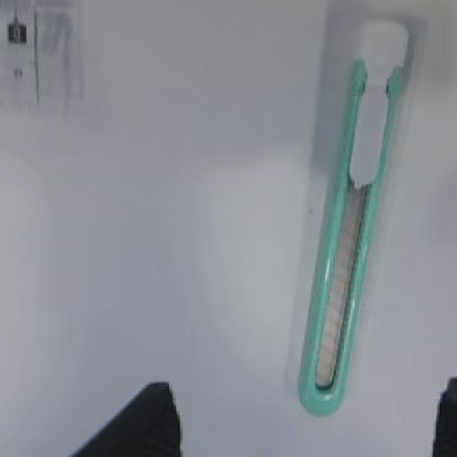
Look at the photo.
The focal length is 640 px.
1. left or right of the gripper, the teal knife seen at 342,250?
right
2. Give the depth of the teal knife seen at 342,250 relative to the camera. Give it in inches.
8.5 inches
